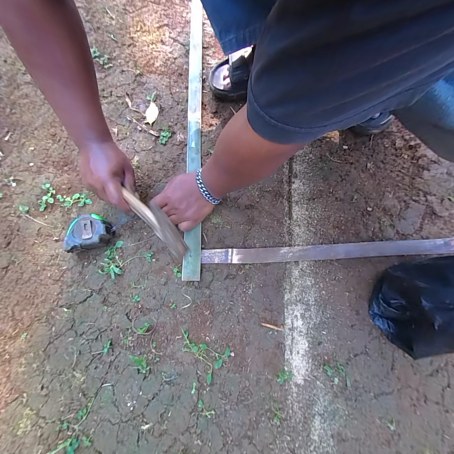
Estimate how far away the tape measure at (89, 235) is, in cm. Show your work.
Edge pixels: (64, 238), (115, 229)
Real size: about 10.3 cm
Apparent size = sqrt((115 - 64)^2 + (238 - 229)^2) = 52 px
Focal length: about 210 px
Distance = focal length * real size / apparent size = 210 * 10.3 / 52 = 41.6 cm
